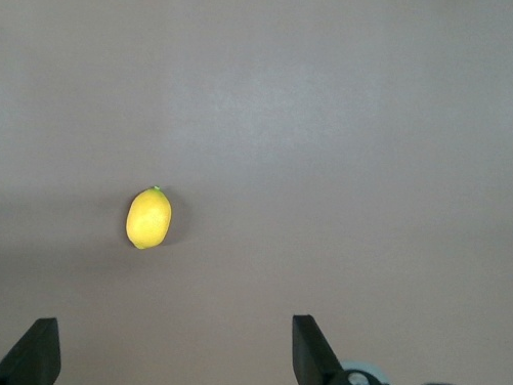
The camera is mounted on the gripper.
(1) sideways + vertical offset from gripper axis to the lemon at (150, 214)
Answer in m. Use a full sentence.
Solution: To center the lemon at (150, 214) on the tool axis, the gripper moves 0.060m left and 0.037m down.
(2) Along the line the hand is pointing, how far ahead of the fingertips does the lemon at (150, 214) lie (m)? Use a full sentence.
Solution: Depth-wise, along the approach, the lemon at (150, 214) lies in front of the fingers by 0.393m.
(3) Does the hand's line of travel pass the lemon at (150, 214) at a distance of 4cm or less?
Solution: Nope.
